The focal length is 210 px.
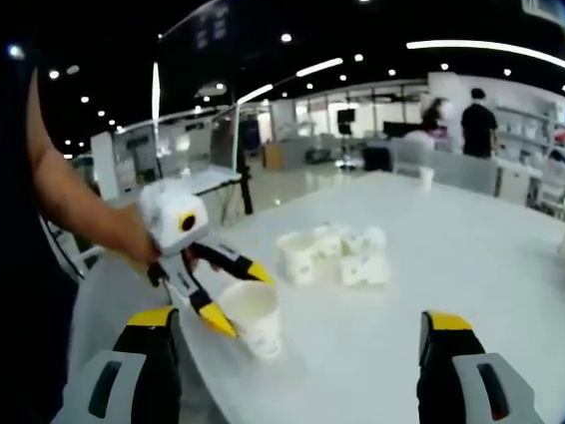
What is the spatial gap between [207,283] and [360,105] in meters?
6.121

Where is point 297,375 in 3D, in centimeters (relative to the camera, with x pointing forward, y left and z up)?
(21.4, -1.6, -21.2)

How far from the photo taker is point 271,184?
14.621 ft

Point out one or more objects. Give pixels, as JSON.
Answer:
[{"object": "white table", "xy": [488, 266]}]

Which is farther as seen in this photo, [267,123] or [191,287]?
[267,123]

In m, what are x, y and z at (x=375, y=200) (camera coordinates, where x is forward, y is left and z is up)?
(0.758, -0.357, 0.048)

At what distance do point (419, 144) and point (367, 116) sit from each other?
12.510 feet

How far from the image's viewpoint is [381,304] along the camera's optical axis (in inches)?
11.97

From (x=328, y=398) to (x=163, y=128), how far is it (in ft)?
21.544

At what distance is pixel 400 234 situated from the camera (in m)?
0.496

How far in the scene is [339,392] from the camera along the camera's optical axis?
0.589 ft

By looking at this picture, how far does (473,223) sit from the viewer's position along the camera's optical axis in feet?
1.540

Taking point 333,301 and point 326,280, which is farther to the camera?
point 326,280

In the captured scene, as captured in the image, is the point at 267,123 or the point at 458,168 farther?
the point at 267,123

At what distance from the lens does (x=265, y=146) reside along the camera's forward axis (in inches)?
218.53

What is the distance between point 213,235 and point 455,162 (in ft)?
3.785

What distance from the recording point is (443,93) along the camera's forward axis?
3.148 metres

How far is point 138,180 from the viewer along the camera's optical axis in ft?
16.814
